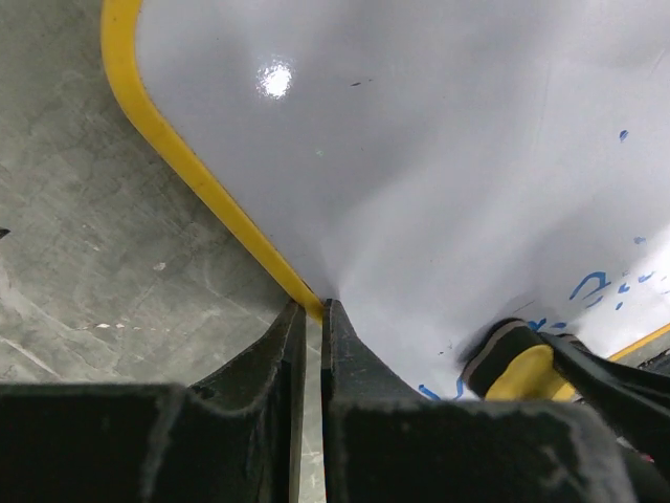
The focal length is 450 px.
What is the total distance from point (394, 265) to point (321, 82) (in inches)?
2.71

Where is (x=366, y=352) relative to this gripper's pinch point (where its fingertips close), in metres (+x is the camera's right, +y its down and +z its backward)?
(0.013, 0.003, 0.052)

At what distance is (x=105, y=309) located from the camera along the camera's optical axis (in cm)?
12.6

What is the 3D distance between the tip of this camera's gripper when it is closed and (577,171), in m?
0.099

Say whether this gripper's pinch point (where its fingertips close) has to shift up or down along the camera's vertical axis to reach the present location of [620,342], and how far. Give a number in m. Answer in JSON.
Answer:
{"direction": "down", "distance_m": 0.033}

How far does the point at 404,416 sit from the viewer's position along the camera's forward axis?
0.107 ft

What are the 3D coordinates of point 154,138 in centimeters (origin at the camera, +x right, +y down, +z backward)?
(-3.9, -2.5, -9.8)

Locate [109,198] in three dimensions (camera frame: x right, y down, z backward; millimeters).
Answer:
(-53, -12, -106)

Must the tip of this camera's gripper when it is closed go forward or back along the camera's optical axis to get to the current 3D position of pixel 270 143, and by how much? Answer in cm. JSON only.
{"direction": "back", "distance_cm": 3.9}

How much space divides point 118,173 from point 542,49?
110mm

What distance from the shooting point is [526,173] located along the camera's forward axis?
0.144 m

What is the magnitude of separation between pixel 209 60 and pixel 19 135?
1.63 inches

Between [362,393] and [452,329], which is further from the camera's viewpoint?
[452,329]

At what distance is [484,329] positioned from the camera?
197 millimetres

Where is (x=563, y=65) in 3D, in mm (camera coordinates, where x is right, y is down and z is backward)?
(62, -50, -122)

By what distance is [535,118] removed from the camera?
13.1 centimetres

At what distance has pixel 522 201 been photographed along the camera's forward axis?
0.501 feet

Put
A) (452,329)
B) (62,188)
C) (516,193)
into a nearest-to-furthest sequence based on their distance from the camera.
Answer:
1. (62,188)
2. (516,193)
3. (452,329)

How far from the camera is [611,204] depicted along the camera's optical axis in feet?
0.556

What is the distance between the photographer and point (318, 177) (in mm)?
121

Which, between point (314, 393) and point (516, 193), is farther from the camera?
point (516, 193)

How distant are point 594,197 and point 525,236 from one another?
1.12 inches

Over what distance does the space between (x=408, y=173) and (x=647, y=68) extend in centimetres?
7.8

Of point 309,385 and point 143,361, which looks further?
point 143,361

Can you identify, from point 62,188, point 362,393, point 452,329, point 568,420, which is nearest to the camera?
point 568,420

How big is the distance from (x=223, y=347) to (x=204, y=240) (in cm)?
4.6

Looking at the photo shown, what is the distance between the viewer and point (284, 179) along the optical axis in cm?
11.7
